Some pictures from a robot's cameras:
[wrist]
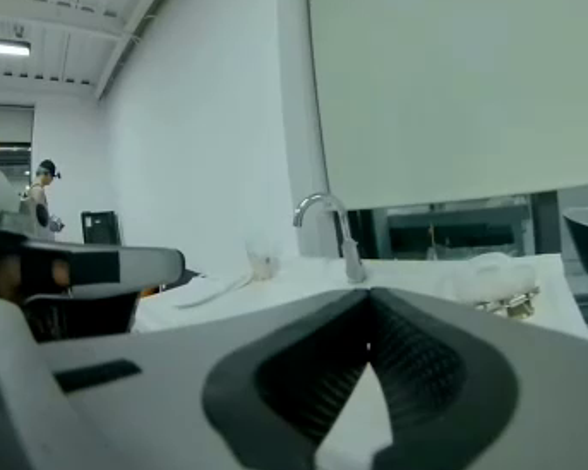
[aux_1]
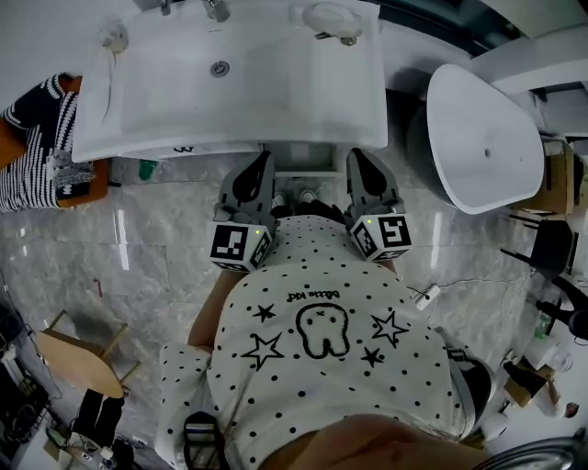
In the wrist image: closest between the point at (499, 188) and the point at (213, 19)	The point at (499, 188).
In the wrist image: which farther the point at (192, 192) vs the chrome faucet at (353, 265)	The point at (192, 192).
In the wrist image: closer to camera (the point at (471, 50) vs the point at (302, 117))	The point at (471, 50).
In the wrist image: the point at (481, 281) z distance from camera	16.1 inches.
